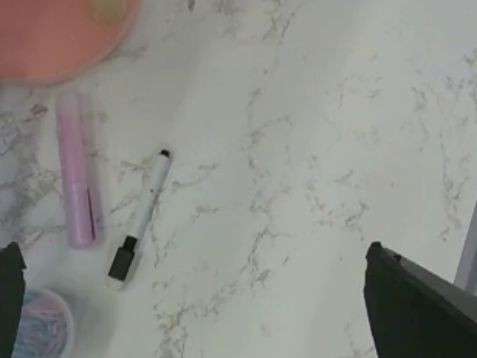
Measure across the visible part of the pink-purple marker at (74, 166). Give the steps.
Actual size: about 12.0 cm
Edge pixels: (66, 92), (83, 247)
Size in the image = sqrt((83 - 66)^2 + (247 - 92)^2) = 156 px
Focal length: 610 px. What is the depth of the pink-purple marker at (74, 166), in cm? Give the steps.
Distance = focal length * actual size / size in the image = 610 * 12.0 / 156 = 46.9 cm
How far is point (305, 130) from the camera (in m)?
0.490
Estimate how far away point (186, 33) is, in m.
0.494
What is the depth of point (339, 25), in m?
0.510
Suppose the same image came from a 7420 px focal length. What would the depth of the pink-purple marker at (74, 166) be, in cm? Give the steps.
Distance = focal length * actual size / size in the image = 7420 * 12.0 / 156 = 570.8 cm
